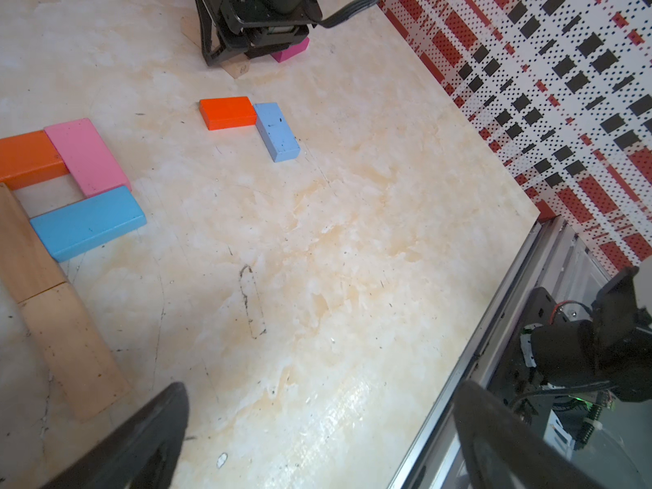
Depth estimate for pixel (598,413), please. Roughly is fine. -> 33 centimetres
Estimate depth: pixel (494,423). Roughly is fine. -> 7 centimetres
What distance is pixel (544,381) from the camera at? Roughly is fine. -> 31 centimetres
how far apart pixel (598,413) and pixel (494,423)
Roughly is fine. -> 41 centimetres
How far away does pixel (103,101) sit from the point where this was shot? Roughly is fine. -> 23 centimetres
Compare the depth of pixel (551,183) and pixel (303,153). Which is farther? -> pixel (551,183)
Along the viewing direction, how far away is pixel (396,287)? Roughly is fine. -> 30 centimetres
